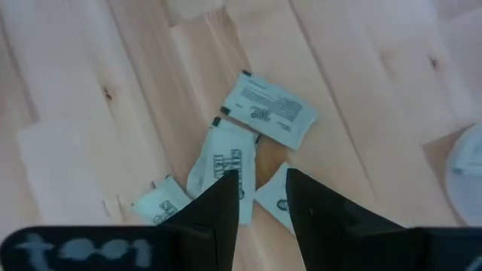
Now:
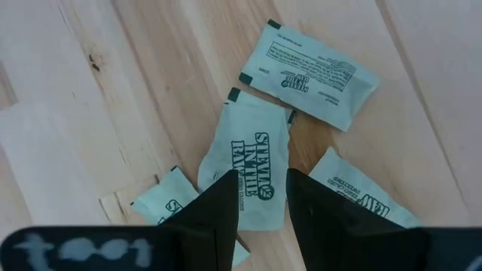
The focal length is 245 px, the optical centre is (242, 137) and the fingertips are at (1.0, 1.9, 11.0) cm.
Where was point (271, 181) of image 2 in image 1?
[242, 185]
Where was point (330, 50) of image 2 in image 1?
[285, 92]
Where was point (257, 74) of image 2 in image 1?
[233, 107]
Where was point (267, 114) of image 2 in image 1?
[240, 136]
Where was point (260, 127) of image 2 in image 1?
[235, 145]
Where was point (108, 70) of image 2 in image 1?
[119, 99]
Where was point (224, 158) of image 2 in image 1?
[208, 168]
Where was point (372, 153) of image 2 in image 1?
[314, 166]
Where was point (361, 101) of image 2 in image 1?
[306, 128]
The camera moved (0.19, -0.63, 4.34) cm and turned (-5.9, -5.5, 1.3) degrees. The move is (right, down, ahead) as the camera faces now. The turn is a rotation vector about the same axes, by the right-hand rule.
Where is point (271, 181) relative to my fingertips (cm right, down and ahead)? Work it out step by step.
In image 1: (242, 185)
Lens distortion: small
Corrected for the turn = (242, 185) rotated by (5.9, 5.5, -1.3) degrees = (266, 159)
Parallax in y = 159 - 181 = -22 px
Pixels from centre = 159 - 137 = 22 px
Depth = (focal length · move down - pixels from centre · move ahead) / parallax = (245 · (-0.63) - 22 · 4.34) / (-22) = (-154.35 - 95.48) / (-22) = -249.83 / (-22) = 11.4 cm
Right of the camera = (x - centre x) · depth / focal length = (271 - 242) · 11.4 / 245 = 1.3 cm
Down from the camera = (y - centre y) · depth / focal length = (181 - 137) · 11.4 / 245 = 2.0 cm
From the fingertips = (right, down, depth) - fingertips = (1.3, 2.0, 11.4) - (1.0, 1.9, 11.0) = (0.3, 0.1, 0.4) cm
Is that point where the fingertips would close? yes
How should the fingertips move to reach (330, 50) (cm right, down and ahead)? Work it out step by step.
In image 1: (285, 92)
Lens distortion: small
Corrected for the turn = (285, 92) rotated by (5.9, 5.5, -1.3) degrees = (310, 63)
Parallax in x = 310 - 330 = -20 px
Pixels from centre = 310 - 242 = 68 px
Depth = (focal length · move right - pixels from centre · move ahead) / parallax = (245 · 0.19 - 68 · 4.34) / (-20) = (46.55 - 295.12) / (-20) = -248.57 / (-20) = 12.4 cm
Right of the camera = (x - centre x) · depth / focal length = (330 - 242) · 12.4 / 245 = 4.5 cm
Down from the camera = (y - centre y) · depth / focal length = (50 - 137) · 12.4 / 245 = -4.4 cm
From the fingertips = (right, down, depth) - fingertips = (4.5, -4.4, 12.4) - (1.0, 1.9, 11.0) = (3.5, -6.3, 1.4) cm
Is that point where the fingertips would close? no
